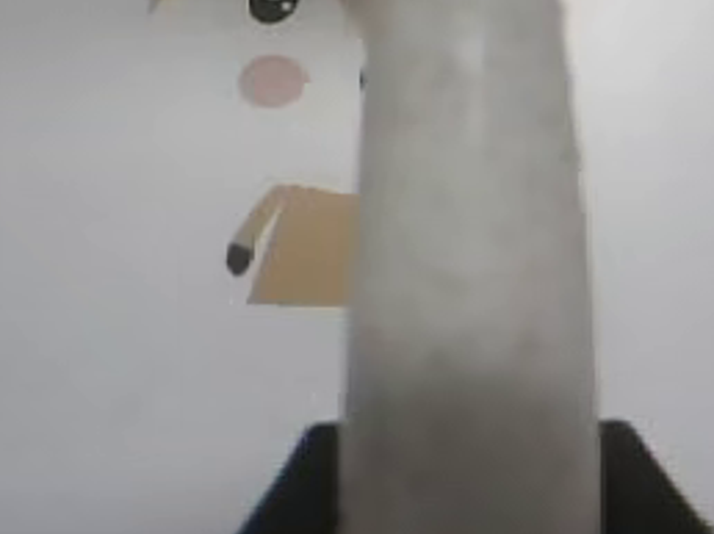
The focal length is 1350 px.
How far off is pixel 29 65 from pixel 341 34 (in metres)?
0.06

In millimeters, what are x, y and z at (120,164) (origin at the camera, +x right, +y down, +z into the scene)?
(-48, -21, 285)

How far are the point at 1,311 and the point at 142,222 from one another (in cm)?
3.4

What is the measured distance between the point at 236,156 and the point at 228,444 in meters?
0.06

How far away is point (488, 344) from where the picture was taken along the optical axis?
8.9cm

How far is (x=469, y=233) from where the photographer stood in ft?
0.30

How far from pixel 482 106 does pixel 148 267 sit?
199 mm

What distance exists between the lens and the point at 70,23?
0.29 metres

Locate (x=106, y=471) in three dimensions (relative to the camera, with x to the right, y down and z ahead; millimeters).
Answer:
(-51, 42, 285)

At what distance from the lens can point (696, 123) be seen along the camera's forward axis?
0.27 metres

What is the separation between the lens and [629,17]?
0.28 m

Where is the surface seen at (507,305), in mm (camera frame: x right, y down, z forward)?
(10, 3, 89)

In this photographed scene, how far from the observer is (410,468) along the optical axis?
8.8cm

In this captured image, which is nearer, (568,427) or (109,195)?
(568,427)

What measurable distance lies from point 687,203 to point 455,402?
19.8 centimetres

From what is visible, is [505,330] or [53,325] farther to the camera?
[53,325]

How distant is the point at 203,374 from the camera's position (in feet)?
0.93

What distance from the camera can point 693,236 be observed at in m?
0.27

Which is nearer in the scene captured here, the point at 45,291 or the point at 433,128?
the point at 433,128

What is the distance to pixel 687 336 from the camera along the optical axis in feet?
0.90

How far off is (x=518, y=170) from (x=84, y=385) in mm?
207
